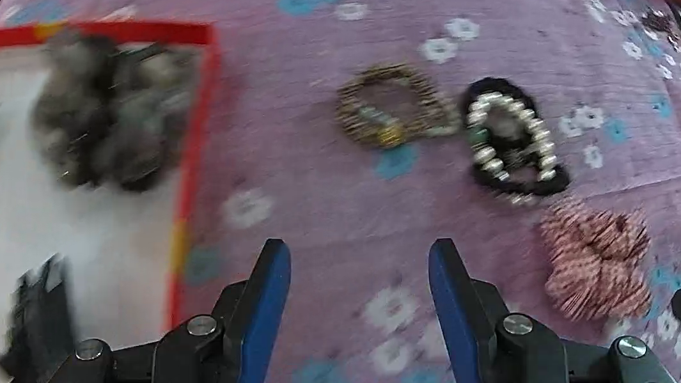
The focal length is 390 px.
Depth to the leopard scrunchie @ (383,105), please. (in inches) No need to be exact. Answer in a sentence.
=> The distance from the camera to the leopard scrunchie @ (383,105) is 10 in.
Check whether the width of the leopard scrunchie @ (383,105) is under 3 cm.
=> no
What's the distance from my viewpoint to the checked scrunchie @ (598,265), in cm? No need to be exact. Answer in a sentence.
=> The z-distance from the camera to the checked scrunchie @ (598,265) is 19 cm.
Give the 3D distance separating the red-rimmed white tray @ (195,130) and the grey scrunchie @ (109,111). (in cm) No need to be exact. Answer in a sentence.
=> The 3D distance between the red-rimmed white tray @ (195,130) and the grey scrunchie @ (109,111) comes to 5 cm.
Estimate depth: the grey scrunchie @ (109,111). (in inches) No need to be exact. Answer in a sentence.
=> The distance from the camera to the grey scrunchie @ (109,111) is 7 in.
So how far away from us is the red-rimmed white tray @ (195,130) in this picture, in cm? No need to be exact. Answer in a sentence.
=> The depth of the red-rimmed white tray @ (195,130) is 20 cm.
